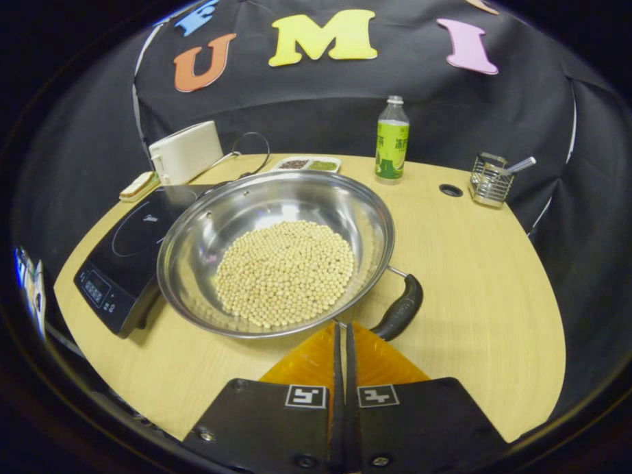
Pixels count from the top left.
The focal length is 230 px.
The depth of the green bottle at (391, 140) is 14.4 in.
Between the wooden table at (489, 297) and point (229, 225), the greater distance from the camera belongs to point (229, 225).
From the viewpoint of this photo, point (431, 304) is 8.4 in away.
